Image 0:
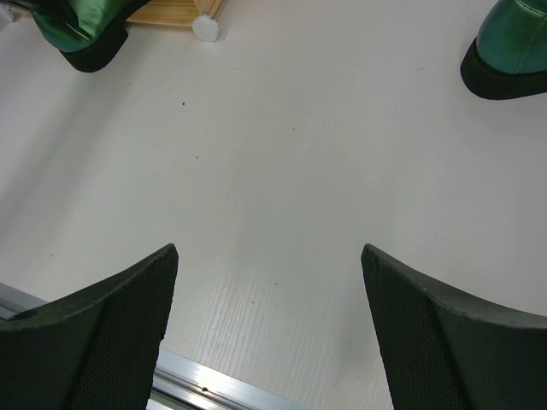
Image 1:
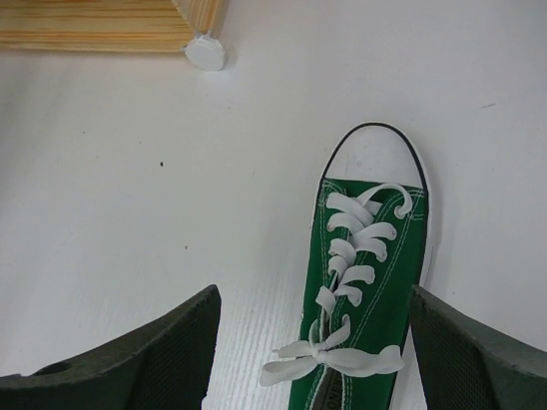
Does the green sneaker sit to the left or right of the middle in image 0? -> right
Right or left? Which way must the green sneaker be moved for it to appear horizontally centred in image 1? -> left
